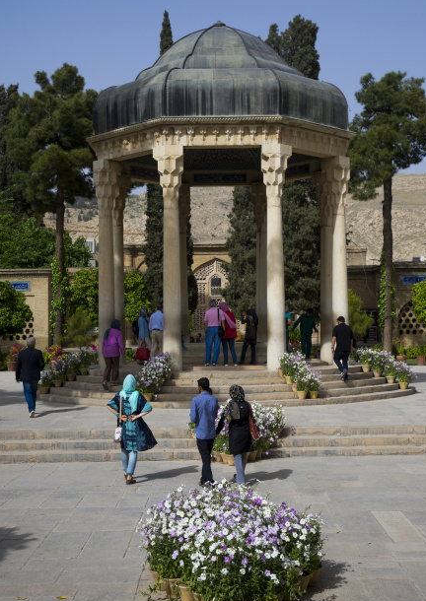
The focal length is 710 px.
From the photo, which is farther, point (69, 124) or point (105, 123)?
point (69, 124)

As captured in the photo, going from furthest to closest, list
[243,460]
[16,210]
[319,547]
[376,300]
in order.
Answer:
[16,210]
[376,300]
[243,460]
[319,547]

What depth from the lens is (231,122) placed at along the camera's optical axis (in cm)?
1509

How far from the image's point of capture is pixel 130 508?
26.3ft

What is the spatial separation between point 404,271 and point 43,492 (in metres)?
26.6

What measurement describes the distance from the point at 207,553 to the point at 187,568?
299 millimetres

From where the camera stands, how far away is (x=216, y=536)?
5174 mm

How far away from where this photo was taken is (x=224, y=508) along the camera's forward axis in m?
5.56

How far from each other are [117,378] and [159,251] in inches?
936

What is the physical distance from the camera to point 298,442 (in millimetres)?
11289

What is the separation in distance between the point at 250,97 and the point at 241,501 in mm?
11164

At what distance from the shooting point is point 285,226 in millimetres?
34938

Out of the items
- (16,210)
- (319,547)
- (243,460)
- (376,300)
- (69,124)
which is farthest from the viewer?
(16,210)

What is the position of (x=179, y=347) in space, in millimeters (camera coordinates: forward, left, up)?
(15481, 722, -1025)

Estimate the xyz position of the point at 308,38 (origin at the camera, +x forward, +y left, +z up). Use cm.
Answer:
(3505, -466, 1282)

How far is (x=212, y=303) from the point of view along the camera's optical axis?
1507cm

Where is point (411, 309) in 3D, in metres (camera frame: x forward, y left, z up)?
(32.81, -9.21, -0.44)

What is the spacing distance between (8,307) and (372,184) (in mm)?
15481

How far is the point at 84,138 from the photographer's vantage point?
99.8 ft

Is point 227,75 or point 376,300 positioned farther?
point 376,300

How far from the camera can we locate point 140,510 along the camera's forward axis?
7932 mm

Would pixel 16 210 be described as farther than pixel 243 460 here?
Yes

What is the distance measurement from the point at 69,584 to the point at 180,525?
1166mm
